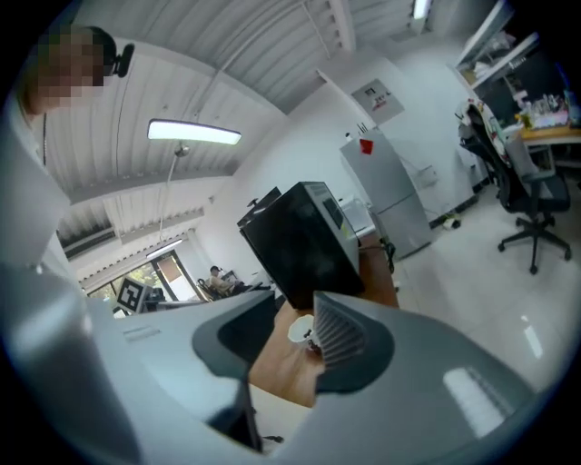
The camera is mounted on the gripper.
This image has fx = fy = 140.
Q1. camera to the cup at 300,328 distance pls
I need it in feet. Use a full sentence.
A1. The camera sees the cup at 300,328 at a depth of 1.3 feet.

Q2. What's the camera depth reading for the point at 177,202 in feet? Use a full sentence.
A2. The estimated depth of the point at 177,202 from the camera is 8.4 feet.

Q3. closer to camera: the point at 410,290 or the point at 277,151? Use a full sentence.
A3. For the point at 410,290 versus the point at 277,151, closer to the camera is the point at 410,290.

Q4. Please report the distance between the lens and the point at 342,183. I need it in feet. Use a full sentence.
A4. From where the picture was taken, the point at 342,183 is about 6.3 feet away.

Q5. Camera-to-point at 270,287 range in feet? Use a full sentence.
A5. Seen from the camera, the point at 270,287 lies at a depth of 9.9 feet.

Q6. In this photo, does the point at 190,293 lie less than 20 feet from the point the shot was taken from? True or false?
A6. True

